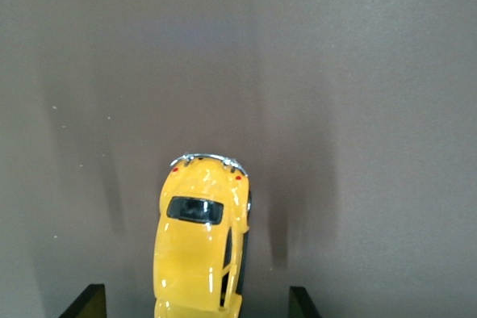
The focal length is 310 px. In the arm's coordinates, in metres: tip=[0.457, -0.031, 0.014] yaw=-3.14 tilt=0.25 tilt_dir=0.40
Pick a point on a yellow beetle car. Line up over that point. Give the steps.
Yellow beetle car: at (205, 198)
Where the gripper would land: (200, 293)
Error right in the picture ≈ 0.006 m
Error up in the picture ≈ 0.054 m
Picture right, in the arm's axes = (cos(yaw), sin(yaw)) = (cos(-3.14), sin(-3.14)) = (-1.000, -0.002)
Picture up, in the arm's axes = (-sin(yaw), cos(yaw)) = (0.002, -1.000)
Move = error right * picture right + error up * picture up = 0.006 * (-1.000, -0.002) + 0.054 * (0.002, -1.000) = (-0.006, -0.054) m
Goal = tip + move = (0.457, -0.031) + (-0.006, -0.054) = (0.451, -0.085) m
Distance to move = sqrt((-0.006)^2 + (-0.054)^2) = 0.054 m
Lined up before the move (within 0.02 m)? 0.054 >= 0.02, so no
